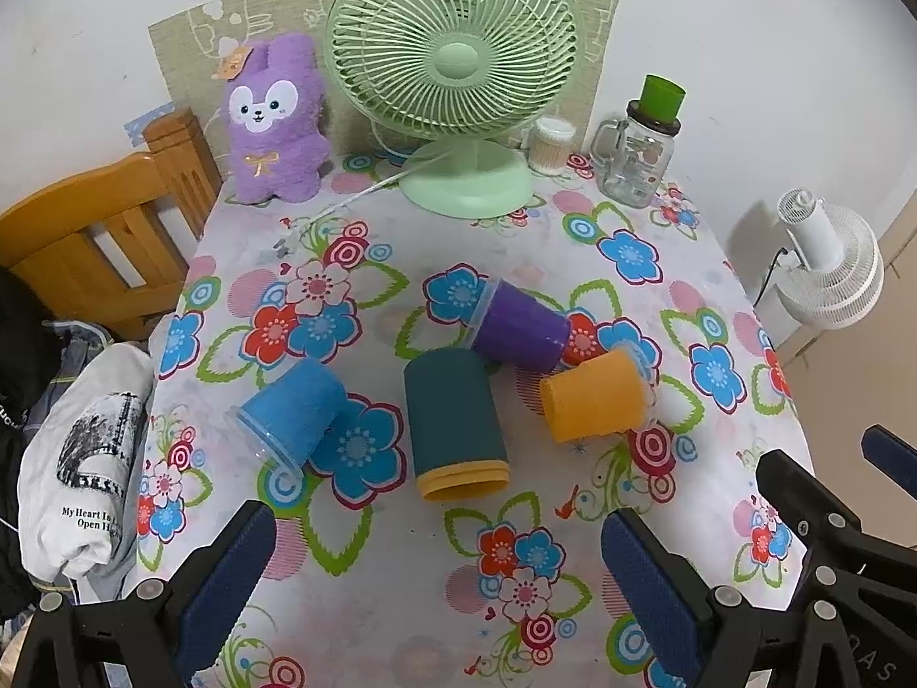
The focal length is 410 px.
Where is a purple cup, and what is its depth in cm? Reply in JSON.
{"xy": [518, 329], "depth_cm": 31.2}
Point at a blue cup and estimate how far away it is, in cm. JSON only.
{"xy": [291, 415], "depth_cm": 27.8}
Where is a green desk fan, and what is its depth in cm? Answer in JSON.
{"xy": [456, 62], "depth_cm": 23.9}
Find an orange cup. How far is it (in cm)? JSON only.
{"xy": [594, 405], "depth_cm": 28.7}
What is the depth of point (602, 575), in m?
0.28
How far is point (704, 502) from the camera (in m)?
0.30
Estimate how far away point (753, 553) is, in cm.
27.6
